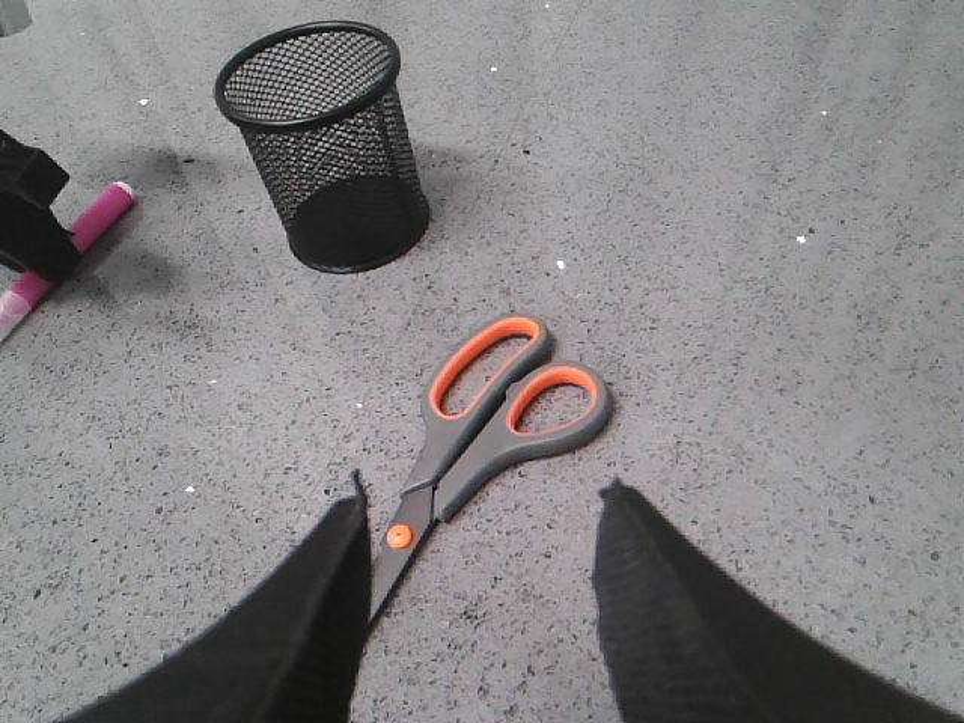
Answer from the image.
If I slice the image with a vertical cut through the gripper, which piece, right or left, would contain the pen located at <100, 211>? Left
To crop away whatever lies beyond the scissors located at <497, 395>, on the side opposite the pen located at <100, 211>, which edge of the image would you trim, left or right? Right
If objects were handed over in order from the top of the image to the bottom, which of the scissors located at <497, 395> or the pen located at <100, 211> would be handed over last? The scissors
